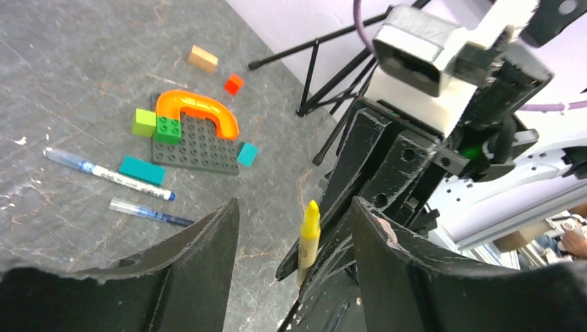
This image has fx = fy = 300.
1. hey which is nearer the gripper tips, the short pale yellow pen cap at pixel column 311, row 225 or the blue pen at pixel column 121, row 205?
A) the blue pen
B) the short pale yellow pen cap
B
